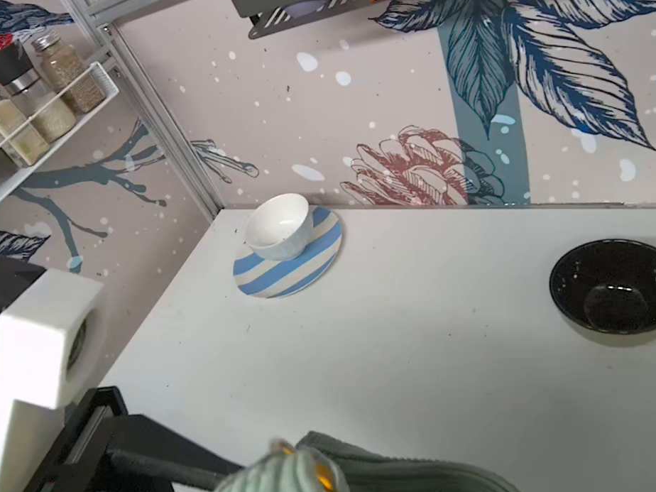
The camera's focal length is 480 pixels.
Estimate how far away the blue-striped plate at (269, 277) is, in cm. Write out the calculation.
Real size ≈ 19.4 cm
Edges: (238, 285), (342, 230)
Apparent size = √((342 - 238)² + (285 - 230)²) = 118 px
Distance from the camera = focal length · real size / apparent size = 480 · 19.4 / 118 = 78.9 cm
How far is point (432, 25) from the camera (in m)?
0.61
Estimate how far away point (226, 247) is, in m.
0.92
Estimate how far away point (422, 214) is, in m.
0.74
